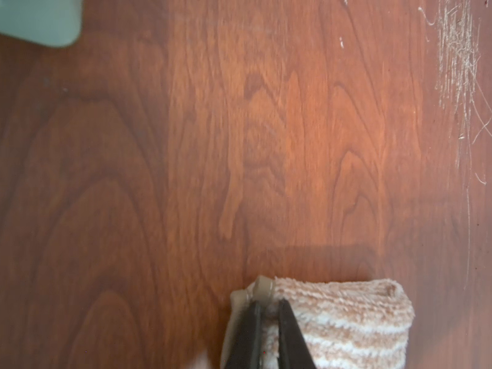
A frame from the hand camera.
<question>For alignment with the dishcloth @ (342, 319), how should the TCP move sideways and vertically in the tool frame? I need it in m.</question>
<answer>Right by 0.034 metres, then down by 0.011 metres.</answer>
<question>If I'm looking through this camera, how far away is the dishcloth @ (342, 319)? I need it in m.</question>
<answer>0.101 metres.</answer>
